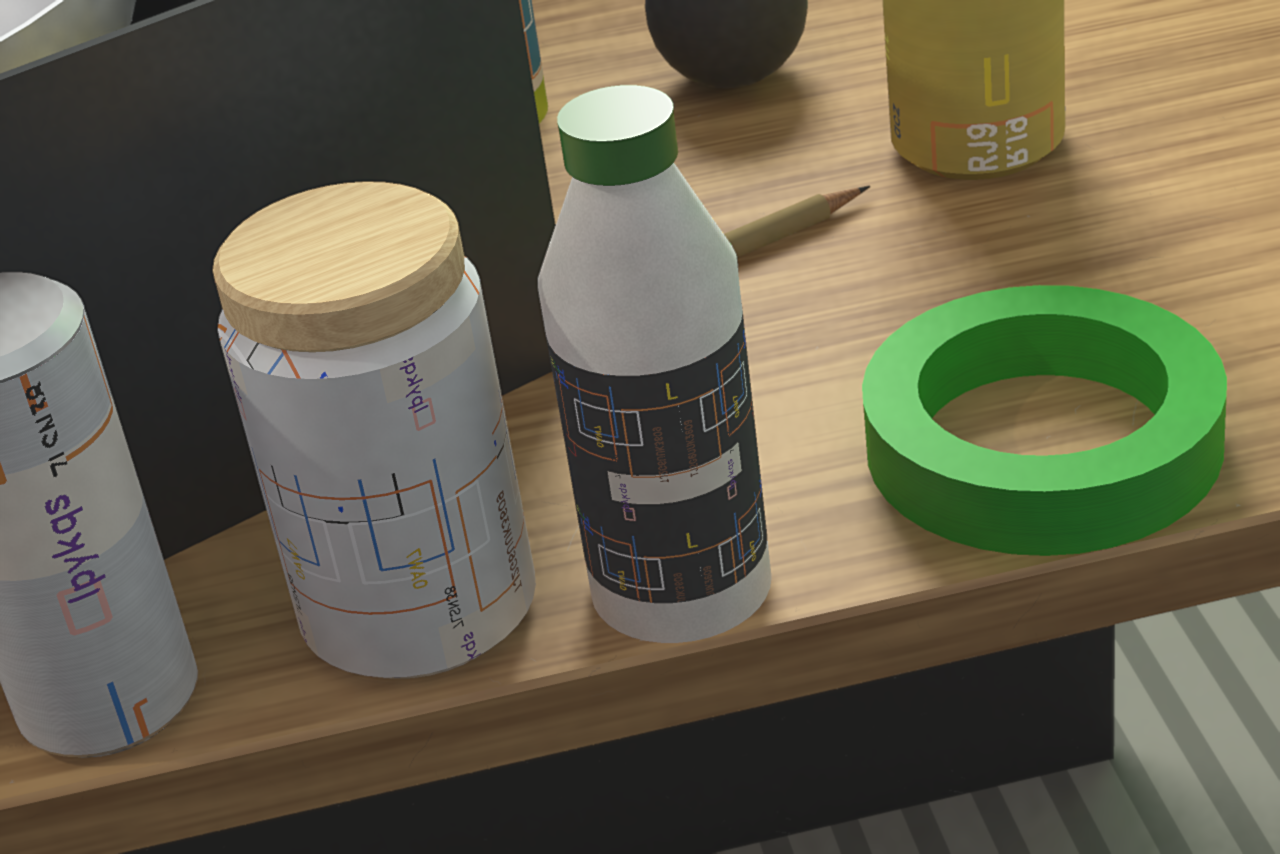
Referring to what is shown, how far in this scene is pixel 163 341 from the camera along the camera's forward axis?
2.168 feet

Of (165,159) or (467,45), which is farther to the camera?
(467,45)

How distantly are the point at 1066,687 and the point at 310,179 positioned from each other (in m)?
1.132

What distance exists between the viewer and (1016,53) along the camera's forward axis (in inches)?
31.21

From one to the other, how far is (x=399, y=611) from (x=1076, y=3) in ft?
1.554

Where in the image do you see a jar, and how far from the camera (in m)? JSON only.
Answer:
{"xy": [376, 427], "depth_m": 0.577}

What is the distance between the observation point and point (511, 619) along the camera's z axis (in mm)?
636

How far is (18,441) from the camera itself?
1.827 ft

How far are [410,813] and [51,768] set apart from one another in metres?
1.012

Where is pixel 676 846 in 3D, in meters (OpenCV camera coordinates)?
(0.028, 0.323, 1.690)

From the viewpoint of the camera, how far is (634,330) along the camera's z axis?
1.874ft

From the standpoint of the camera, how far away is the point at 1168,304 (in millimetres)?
744

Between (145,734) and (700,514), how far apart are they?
0.169 meters

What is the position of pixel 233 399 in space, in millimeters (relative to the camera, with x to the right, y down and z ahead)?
(-127, -9, 684)

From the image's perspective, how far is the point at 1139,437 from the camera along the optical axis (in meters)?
0.647

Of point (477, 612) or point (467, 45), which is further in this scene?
point (467, 45)

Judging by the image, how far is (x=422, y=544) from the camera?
0.601m
